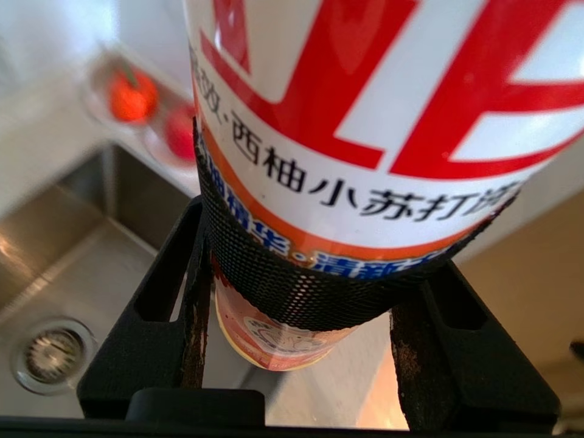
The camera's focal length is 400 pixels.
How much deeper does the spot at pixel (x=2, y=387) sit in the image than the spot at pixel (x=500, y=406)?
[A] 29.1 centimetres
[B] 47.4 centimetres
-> [B]
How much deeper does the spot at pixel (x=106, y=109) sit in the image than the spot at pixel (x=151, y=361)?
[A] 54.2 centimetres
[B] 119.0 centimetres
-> [A]
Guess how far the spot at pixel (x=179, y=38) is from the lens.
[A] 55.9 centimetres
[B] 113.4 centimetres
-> [A]
